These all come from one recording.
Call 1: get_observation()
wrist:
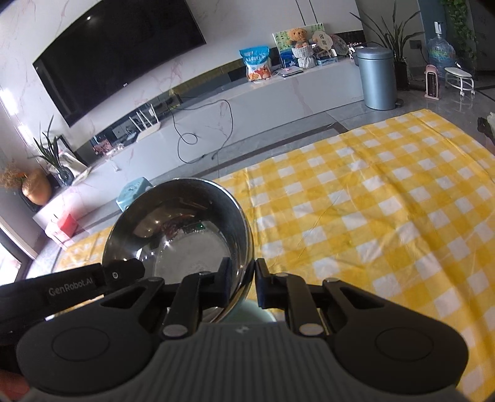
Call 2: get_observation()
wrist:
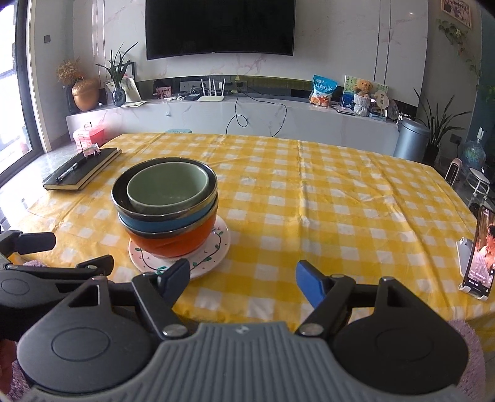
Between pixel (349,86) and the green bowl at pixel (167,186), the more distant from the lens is pixel (349,86).
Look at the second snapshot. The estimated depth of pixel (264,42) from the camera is 137 centimetres.
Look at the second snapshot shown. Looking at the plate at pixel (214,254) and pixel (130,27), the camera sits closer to the plate at pixel (214,254).
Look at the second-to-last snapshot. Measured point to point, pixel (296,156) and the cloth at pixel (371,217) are 22 centimetres apart.
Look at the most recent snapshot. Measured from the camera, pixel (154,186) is 28 centimetres away.
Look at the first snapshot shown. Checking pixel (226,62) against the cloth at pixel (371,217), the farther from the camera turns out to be pixel (226,62).
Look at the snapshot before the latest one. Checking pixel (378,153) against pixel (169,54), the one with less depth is pixel (378,153).
